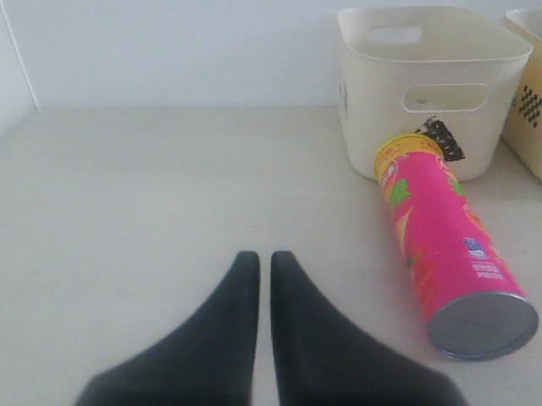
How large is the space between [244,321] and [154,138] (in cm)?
55.6

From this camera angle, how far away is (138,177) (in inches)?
20.32

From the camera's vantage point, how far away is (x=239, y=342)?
0.068 m

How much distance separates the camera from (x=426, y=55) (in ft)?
1.986

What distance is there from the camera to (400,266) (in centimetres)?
36.9

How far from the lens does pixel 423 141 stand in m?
0.418

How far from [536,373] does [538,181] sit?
255mm

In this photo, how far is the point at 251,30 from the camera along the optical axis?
614 mm

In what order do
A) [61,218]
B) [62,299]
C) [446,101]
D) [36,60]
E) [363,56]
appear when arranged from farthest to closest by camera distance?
[36,60] > [446,101] > [61,218] > [363,56] > [62,299]

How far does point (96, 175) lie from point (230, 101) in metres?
0.252

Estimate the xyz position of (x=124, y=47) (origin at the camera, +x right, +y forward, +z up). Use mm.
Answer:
(-221, 643, 209)

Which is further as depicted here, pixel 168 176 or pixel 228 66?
pixel 228 66

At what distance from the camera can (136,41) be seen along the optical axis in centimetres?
63.6

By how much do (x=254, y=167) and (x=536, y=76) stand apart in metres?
0.321

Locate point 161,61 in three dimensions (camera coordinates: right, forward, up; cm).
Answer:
(-16.8, 65.0, 19.1)

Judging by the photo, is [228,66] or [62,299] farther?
[228,66]

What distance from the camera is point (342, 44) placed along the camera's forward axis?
0.465 meters
